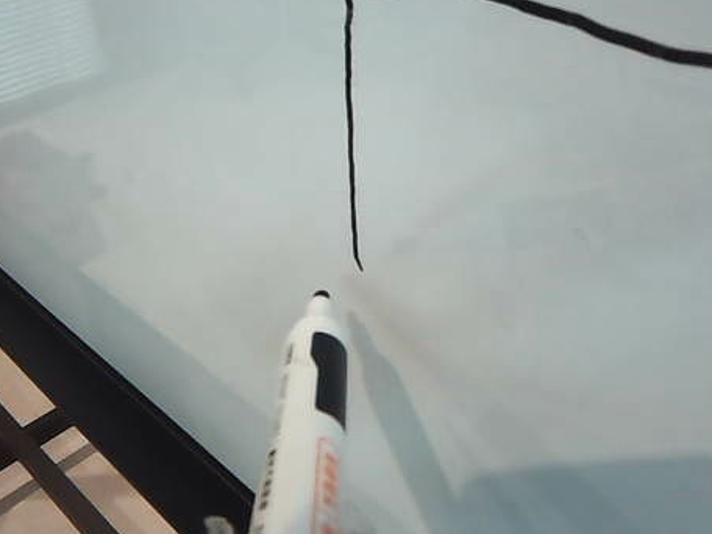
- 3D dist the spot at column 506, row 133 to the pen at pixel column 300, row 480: 7.5 centimetres
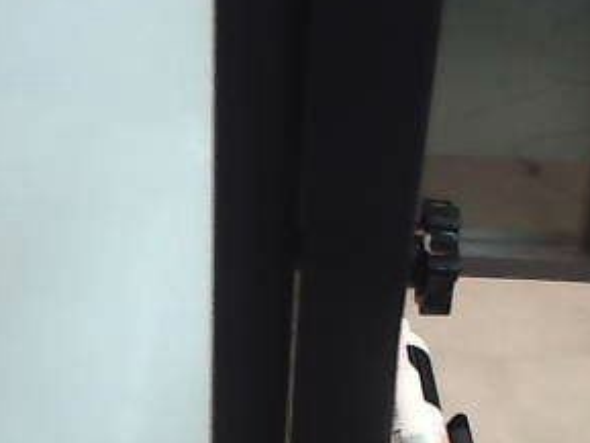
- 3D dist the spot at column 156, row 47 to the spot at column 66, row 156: 2.6 centimetres
